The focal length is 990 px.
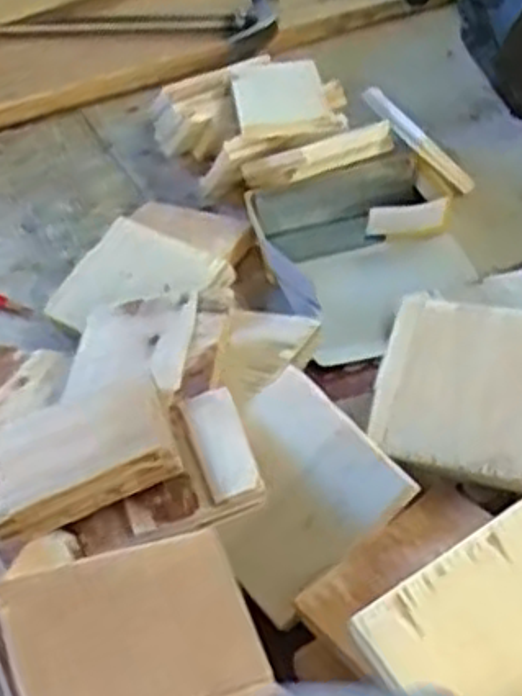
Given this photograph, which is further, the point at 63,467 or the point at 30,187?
the point at 30,187

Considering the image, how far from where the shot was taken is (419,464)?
1.489 feet

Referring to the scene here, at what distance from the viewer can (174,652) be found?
1.247 ft

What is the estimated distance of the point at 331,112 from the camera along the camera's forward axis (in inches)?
26.71

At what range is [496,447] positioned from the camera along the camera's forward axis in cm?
43.8

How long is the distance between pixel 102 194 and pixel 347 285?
0.699 feet

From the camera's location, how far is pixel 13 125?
0.801 meters

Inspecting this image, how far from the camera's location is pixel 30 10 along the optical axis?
0.850m

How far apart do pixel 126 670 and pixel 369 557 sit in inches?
4.86

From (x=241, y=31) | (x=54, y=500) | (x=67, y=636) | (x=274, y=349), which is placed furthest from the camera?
(x=241, y=31)

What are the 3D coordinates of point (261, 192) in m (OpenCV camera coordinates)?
(0.000, -0.105, 0.678)

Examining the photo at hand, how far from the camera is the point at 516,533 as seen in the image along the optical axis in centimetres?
37.2

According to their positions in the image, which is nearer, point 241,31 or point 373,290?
point 373,290

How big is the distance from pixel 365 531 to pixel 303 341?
0.472ft

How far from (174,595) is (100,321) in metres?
0.215

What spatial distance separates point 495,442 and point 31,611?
209mm

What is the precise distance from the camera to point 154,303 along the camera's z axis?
56.2 cm

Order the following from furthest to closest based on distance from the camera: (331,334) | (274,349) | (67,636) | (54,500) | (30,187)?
(30,187) → (331,334) → (274,349) → (54,500) → (67,636)

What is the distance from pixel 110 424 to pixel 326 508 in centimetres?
10.8

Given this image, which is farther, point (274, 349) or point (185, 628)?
point (274, 349)

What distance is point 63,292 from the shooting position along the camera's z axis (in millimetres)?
626

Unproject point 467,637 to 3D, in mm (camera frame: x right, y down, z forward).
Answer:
(75, 105, 353)

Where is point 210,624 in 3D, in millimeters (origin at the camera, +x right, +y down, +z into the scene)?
(-20, 109, 390)
